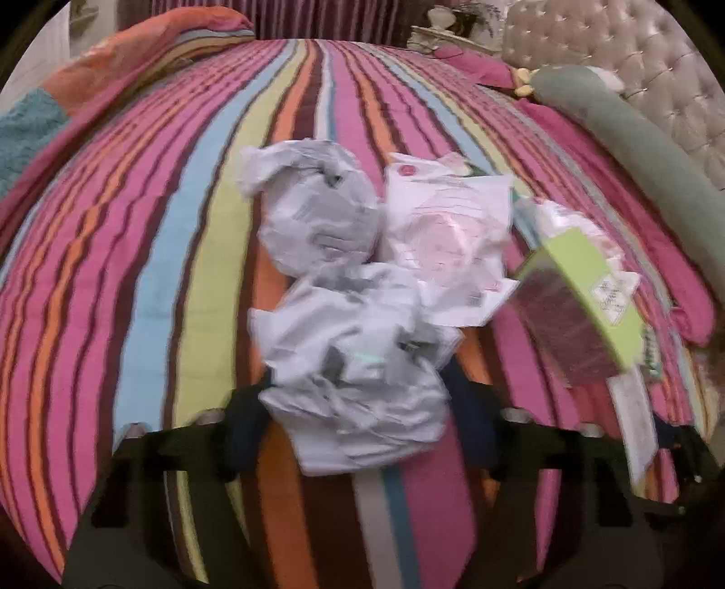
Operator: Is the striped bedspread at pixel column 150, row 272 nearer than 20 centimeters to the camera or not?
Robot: Yep.
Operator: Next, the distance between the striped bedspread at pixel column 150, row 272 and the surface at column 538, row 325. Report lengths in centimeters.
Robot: 23 centimeters.
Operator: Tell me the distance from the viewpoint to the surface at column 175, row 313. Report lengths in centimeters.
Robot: 12 centimeters.
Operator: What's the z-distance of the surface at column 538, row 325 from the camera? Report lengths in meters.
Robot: 0.14 meters.
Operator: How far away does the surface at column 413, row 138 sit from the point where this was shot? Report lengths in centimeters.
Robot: 25 centimeters.
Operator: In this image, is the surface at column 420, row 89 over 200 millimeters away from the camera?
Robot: Yep.
